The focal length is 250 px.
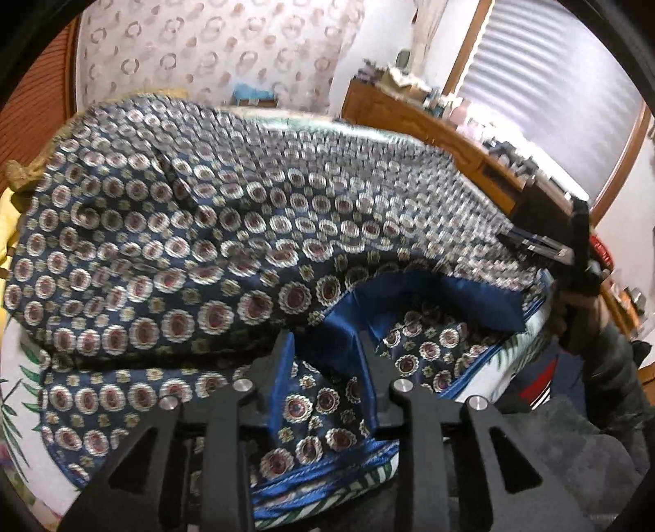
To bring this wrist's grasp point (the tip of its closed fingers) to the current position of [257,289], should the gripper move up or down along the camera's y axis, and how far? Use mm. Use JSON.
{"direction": "up", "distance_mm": 25}

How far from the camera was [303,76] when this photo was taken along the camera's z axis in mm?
1652

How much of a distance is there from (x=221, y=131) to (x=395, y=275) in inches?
9.28

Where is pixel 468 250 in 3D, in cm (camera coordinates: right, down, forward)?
(16.0, -2.4, 24.8)

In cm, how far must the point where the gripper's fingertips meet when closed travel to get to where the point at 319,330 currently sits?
0.9

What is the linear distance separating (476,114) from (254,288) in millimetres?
1920

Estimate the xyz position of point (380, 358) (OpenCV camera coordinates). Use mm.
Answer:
(21, 33, 91)

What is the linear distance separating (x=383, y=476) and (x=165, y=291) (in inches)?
6.18

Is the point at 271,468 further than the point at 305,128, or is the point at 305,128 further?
the point at 305,128

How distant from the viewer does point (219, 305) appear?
11.9 centimetres

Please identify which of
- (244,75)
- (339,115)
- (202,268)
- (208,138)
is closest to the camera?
(202,268)

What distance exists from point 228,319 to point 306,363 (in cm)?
5.2

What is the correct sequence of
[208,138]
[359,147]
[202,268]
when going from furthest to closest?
[359,147], [208,138], [202,268]

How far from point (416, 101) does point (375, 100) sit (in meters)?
0.356

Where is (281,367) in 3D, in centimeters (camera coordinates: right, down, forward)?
(-1.6, 3.5, 8.7)

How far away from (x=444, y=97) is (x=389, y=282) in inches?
83.06

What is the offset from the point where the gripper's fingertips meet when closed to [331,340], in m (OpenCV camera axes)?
(0.004, 0.004, 0.010)

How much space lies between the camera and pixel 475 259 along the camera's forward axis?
0.238 m

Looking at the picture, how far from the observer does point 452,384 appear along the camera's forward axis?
0.150 metres

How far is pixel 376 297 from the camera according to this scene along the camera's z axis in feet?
0.544

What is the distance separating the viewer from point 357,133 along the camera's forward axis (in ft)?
1.402

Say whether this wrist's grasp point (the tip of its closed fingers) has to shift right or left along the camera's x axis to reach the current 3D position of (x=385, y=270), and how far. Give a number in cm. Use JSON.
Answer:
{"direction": "right", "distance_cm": 3.9}

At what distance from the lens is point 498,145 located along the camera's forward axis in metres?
1.099

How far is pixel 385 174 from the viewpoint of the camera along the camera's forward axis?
30.4 centimetres

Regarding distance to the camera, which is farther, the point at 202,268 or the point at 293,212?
the point at 293,212

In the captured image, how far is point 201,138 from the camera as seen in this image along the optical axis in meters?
0.203
